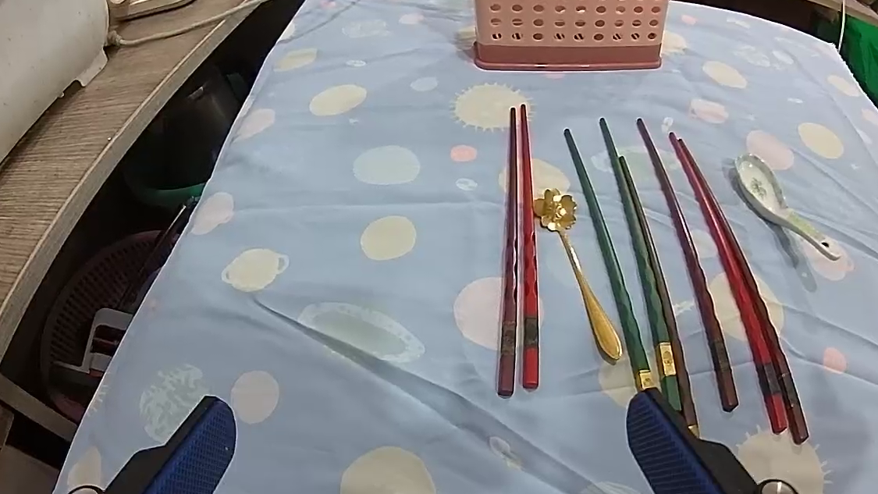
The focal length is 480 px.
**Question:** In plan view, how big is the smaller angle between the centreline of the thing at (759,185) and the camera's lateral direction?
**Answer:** Approximately 79 degrees

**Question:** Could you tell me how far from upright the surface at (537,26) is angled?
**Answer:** Approximately 1 degree

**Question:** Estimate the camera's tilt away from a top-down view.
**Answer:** Approximately 40 degrees

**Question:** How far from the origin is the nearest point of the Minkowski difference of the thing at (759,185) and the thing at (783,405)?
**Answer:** Approximately 4.4 centimeters

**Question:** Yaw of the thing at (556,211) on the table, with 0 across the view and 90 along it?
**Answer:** Approximately 76 degrees

